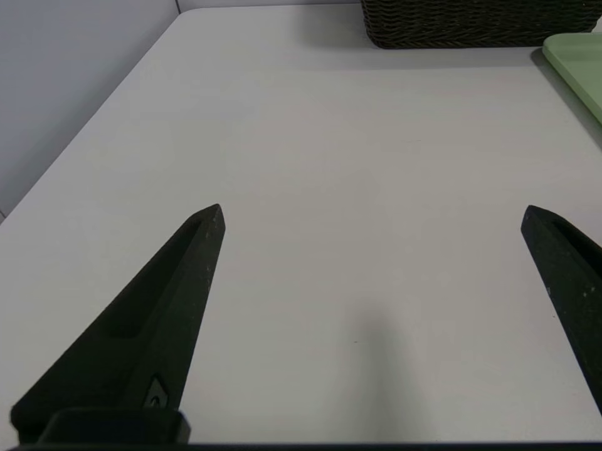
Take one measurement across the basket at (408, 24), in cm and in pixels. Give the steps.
Real span ≈ 23.8 cm
Edges: (365, 24), (595, 24)
Apparent span = 595 - 365 = 230 px
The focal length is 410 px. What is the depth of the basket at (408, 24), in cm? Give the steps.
Distance from the camera = focal length · real span / apparent span = 410 · 23.8 / 230 = 42.4 cm
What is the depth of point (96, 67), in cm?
38.6
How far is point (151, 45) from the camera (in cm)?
48.4
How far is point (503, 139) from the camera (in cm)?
30.7
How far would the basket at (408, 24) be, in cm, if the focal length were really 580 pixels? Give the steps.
Distance from the camera = focal length · real span / apparent span = 580 · 23.8 / 230 = 60.0 cm
